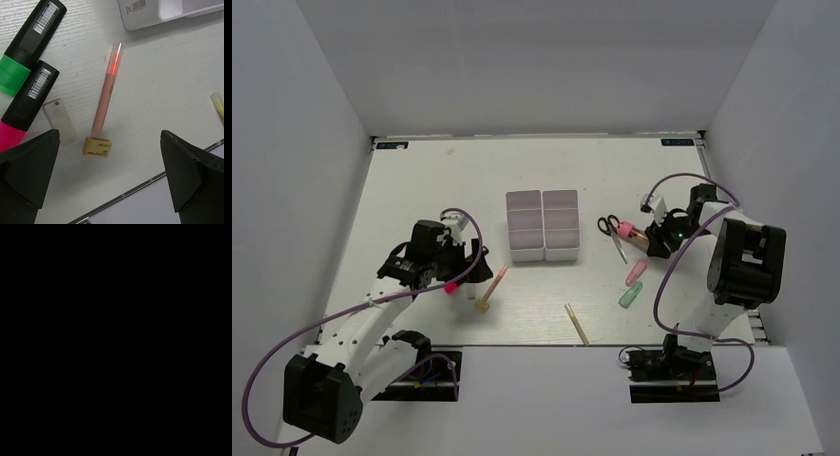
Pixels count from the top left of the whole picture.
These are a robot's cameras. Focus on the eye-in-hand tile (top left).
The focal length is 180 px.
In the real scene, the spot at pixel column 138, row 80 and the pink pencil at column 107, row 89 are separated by 4.9 centimetres, point to point.
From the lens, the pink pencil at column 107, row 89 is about 22.4 centimetres away.
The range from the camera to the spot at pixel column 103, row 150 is 23.6 centimetres.
